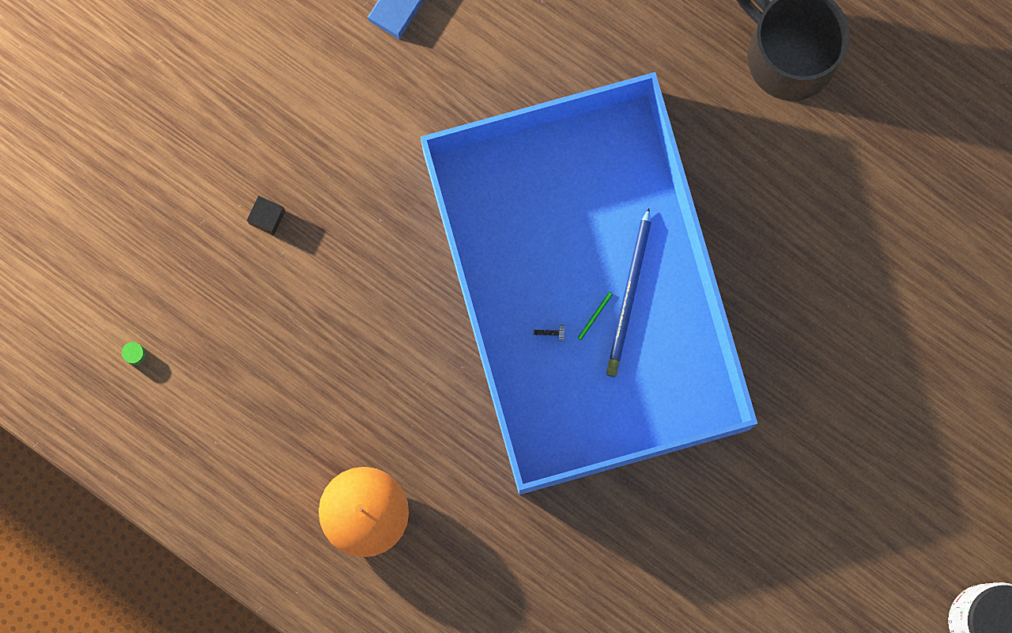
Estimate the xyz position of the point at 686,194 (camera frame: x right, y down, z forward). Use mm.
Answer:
(147, -100, 2230)

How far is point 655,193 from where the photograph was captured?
2.30 metres

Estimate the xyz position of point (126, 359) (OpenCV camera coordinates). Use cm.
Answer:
(-31.6, 3.6, 227.3)

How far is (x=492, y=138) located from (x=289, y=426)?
0.974 feet

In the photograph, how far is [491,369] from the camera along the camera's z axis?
2286 mm

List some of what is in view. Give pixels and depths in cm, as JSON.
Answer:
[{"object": "bolt", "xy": [552, 332], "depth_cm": 228.0}]

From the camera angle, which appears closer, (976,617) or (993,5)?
(976,617)

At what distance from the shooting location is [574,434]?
2.28 meters

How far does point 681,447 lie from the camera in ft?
7.38

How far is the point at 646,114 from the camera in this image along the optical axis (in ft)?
7.58

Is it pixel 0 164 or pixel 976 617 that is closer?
pixel 976 617

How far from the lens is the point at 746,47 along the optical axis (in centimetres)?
232.0

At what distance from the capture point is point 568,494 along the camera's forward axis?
2.28 metres

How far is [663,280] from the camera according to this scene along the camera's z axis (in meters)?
2.29

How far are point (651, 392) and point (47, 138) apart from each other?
0.55 meters

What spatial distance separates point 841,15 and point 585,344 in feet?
1.13

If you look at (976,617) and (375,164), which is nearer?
(976,617)

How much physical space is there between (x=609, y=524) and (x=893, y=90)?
0.44 m
